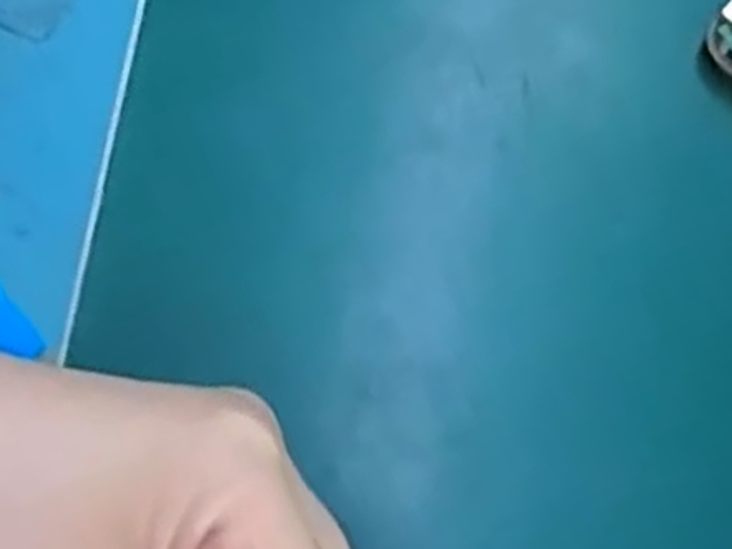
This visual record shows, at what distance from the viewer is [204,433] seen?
0.206 m

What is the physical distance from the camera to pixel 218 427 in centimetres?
20.7

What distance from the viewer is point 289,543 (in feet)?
0.682

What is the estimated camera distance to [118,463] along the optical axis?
0.206 metres

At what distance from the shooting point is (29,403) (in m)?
0.213

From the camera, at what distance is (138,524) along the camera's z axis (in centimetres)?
20.6

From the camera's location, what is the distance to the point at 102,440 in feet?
0.682

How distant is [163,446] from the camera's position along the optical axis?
0.206m
